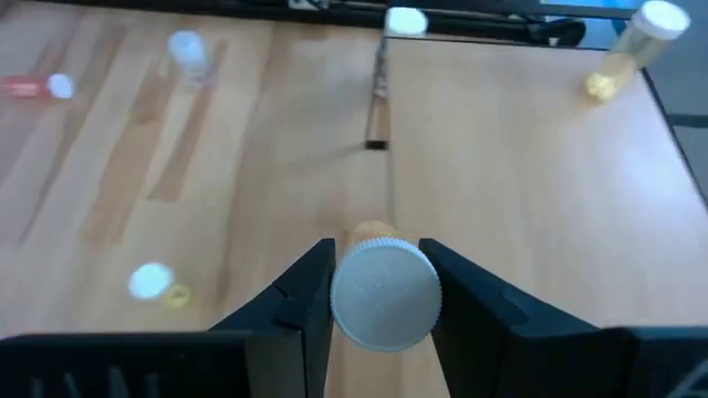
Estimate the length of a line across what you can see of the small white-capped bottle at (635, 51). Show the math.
Actual size ≈ 2.6 cm
Opposite edges: (620, 36), (648, 64)
Size in pixels = √((648 − 620)² + (64 − 36)²) = 40 px
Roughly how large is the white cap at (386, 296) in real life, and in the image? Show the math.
Actual size ≈ 2.6 cm
Opposite edges: (386, 238), (386, 351)
Size in pixels = 351 − 238 = 113 px
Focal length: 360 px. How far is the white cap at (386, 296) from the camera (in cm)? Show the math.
Depth = focal length × actual size ÷ size in pixels = 360 × 2.6 ÷ 113 = 8.3 cm
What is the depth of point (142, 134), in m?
0.392
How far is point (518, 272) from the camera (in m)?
0.195
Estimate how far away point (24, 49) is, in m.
0.437
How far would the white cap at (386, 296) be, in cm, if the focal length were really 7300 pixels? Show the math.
Depth = focal length × actual size ÷ size in pixels = 7300 × 2.6 ÷ 113 = 168.0 cm
